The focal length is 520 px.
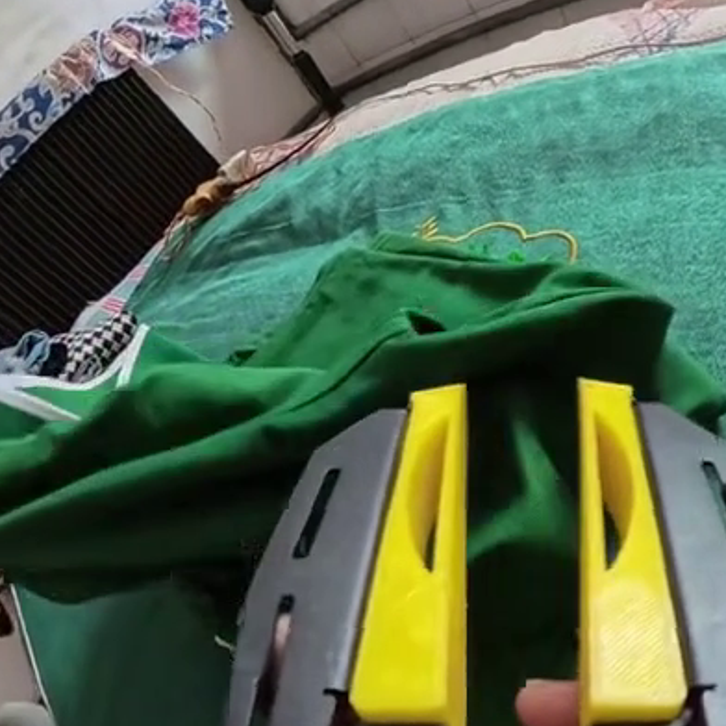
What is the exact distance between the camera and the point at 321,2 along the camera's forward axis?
60.02 inches

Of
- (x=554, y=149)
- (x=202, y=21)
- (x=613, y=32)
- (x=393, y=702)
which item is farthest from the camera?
(x=202, y=21)

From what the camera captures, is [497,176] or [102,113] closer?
[497,176]

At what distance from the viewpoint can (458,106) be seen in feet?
1.977

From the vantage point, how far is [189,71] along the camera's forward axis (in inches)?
59.63

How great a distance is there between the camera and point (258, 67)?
1677mm

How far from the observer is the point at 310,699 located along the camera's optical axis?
6.1 cm

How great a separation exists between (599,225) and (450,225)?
0.159 metres

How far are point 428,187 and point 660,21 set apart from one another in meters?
0.384

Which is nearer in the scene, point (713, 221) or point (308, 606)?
point (308, 606)

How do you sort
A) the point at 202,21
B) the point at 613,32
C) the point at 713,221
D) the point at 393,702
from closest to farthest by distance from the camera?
the point at 393,702 < the point at 713,221 < the point at 613,32 < the point at 202,21

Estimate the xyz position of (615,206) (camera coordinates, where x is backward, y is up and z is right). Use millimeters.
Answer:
(-337, 117, 175)

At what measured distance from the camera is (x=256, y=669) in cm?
6.8

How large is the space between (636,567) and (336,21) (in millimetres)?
1907

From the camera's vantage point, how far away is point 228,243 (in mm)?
904

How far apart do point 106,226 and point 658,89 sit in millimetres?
1395

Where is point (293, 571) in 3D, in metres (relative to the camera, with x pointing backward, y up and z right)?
(-0.081, -0.032, -0.012)

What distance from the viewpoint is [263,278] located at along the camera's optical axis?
0.699m

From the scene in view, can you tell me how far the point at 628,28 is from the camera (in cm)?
54.5

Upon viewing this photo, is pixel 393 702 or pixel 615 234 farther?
pixel 615 234

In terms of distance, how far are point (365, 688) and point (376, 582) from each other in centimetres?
1.7

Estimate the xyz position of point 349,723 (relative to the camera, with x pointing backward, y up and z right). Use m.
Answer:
(-0.061, -0.047, -0.005)
